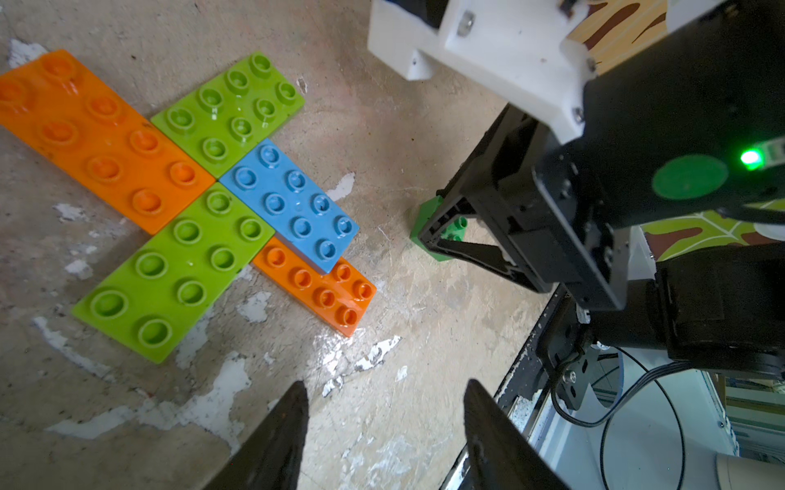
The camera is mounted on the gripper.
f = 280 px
[request] Would someone who claims the lime green brick @ (153, 298) lies right of the image centre be mistaken?
[reply] yes
[request] If grasping right here misses the lime green brick @ (153, 298), should the retry be further to the left or right in the camera view?
[reply] left
[request] Which way does the orange brick @ (167, 176) travel if it's shoved inward, toward the photo's middle, right or left?
[reply] right
[request] Rotate this image 180 degrees: would the orange brick @ (167, 176) then appear higher than the lime green brick @ (153, 298)?
[reply] no
